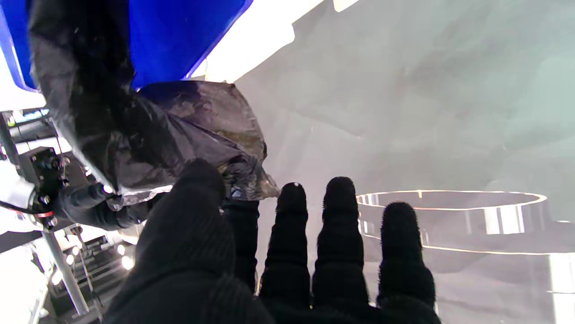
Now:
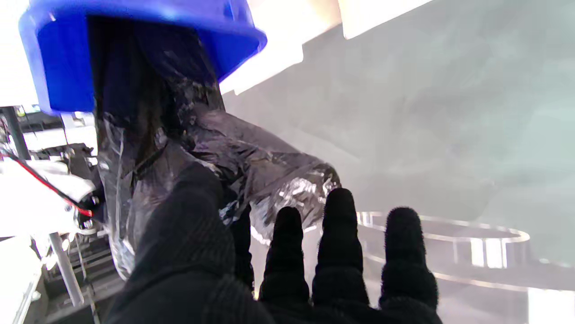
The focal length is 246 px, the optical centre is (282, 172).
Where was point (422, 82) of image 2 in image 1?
[421, 48]
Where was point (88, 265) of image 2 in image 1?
[94, 278]
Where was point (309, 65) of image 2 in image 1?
[302, 44]
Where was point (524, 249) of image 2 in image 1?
[542, 211]
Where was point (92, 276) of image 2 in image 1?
[99, 289]
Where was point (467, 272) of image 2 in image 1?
[482, 241]
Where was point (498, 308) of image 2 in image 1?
[518, 276]
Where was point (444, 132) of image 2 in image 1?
[448, 97]
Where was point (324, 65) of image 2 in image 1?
[316, 42]
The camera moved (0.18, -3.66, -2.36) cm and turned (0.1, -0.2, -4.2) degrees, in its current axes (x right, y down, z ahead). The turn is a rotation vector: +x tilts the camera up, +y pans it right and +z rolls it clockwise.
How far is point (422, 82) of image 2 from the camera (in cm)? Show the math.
Same point in image 1: (421, 48)
Lens distortion: small
With the camera's turn undone = (421, 48) rotated by (-0.1, 0.2, 4.2) degrees = (431, 59)
Shift in y = 59 - 82 = -23 px
Pixels from centre = 59 - 172 = -113 px
Depth = (focal length * move down - pixels from centre * move ahead) / shift = (246 * (-3.66) - (-113) * (-2.36)) / (-23) = (-900.36 - 266.68) / (-23) = -1167.04 / (-23) = 50.7 cm
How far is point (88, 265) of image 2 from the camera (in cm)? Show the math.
Same point in image 1: (94, 278)
Lens distortion: small
With the camera's turn undone = (94, 278) rotated by (-0.1, 0.2, 4.2) degrees = (88, 264)
Shift in y = 264 - 265 = -1 px, too small to triangulate
Depth ≈ 476.4 cm
